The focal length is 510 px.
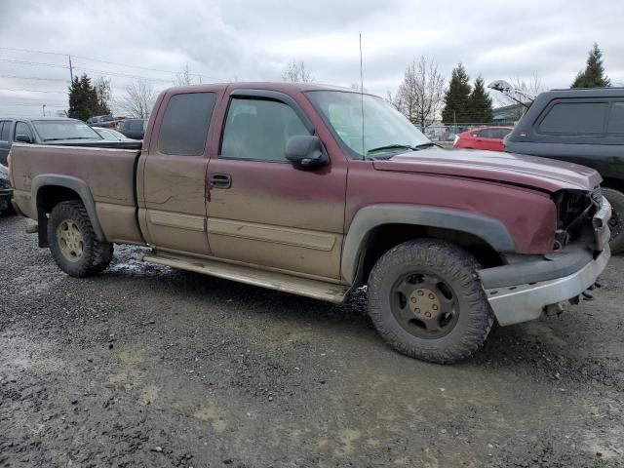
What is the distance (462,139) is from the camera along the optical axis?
13.7m

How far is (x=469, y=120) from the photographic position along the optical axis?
41719 millimetres

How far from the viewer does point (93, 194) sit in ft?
16.2

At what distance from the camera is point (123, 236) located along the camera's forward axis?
16.0 feet

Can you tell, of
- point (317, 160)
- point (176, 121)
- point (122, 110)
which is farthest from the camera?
point (122, 110)

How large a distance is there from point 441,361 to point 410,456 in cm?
98

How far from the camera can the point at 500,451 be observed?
2.53 metres

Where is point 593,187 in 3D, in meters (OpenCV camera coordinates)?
(1.95, -0.32, 3.55)

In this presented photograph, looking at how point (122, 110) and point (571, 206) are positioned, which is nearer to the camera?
point (571, 206)

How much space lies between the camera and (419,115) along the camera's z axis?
3703cm

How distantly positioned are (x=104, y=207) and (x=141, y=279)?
0.96 m

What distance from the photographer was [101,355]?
143 inches

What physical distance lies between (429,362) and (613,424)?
1.10 metres

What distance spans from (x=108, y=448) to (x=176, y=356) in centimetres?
105

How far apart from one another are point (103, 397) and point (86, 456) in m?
0.58

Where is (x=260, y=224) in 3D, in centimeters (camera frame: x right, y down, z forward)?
(-39, -7, 394)

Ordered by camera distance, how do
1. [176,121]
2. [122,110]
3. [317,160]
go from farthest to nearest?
[122,110]
[176,121]
[317,160]

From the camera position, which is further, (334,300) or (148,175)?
(148,175)

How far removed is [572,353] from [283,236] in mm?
2200

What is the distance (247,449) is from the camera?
2.57m

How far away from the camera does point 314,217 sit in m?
3.67

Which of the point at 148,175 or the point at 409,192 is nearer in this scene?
the point at 409,192

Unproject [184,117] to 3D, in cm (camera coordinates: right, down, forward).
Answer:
(-110, -100, 442)
